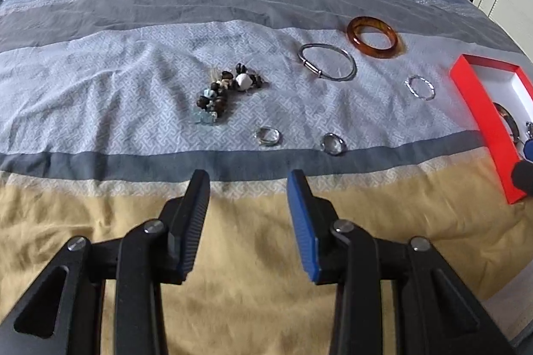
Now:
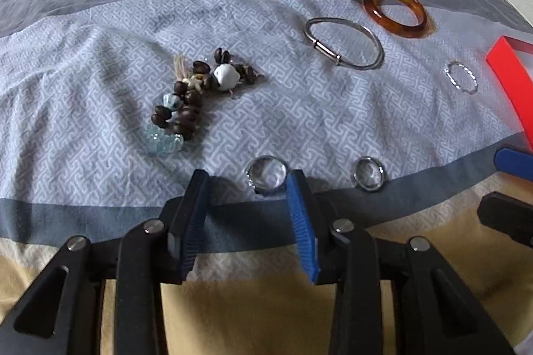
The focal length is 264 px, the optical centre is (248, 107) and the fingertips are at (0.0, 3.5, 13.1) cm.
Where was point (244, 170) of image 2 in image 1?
[253, 134]
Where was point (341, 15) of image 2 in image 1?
[328, 42]
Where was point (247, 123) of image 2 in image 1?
[256, 109]
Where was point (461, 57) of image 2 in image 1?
[424, 72]
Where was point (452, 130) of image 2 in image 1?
[403, 124]
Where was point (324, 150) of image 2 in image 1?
[303, 127]
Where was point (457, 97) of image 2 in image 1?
[411, 101]
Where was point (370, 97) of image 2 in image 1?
[338, 98]
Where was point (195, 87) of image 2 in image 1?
[224, 86]
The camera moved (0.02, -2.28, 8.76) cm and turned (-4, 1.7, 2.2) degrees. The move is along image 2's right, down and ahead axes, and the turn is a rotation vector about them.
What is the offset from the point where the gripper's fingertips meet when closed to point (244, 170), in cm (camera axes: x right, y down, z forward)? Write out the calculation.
In image 1: (253, 134)
Lens distortion: small
With the camera's turn undone = (253, 134) rotated by (4, -1.7, -2.2) degrees = (246, 115)
Parallax in y = 115 - 170 = -55 px
Pixels from centre = 115 - 107 = 8 px
Depth = (focal length * move down - pixels from centre * move ahead) / parallax = (264 * (-2.28) - 8 * 8.76) / (-55) = (-601.92 - 70.08) / (-55) = -672 / (-55) = 12.2 cm
Right of the camera = (x - centre x) * depth / focal length = (244 - 248) * 12.2 / 264 = -0.2 cm
Down from the camera = (y - centre y) * depth / focal length = (170 - 107) * 12.2 / 264 = 2.9 cm
From the fingertips = (right, down, depth) - fingertips = (-0.2, 2.9, 12.2) - (0.0, 3.5, 13.1) = (-0.2, -0.6, -0.9) cm
If I closed now, would that point be between the fingertips? yes
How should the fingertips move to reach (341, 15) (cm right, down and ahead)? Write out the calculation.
In image 1: (328, 42)
Lens distortion: too large to triangulate
Depth by eye ~ 22.2 cm
Right of the camera ~ 8.6 cm
Down from the camera ~ -8.5 cm
From the fingertips = (right, down, depth) - fingertips = (8.6, -8.5, 22.2) - (0.0, 3.5, 13.1) = (8.6, -12.0, 9.1) cm
If I closed now, would that point be between the fingertips? no
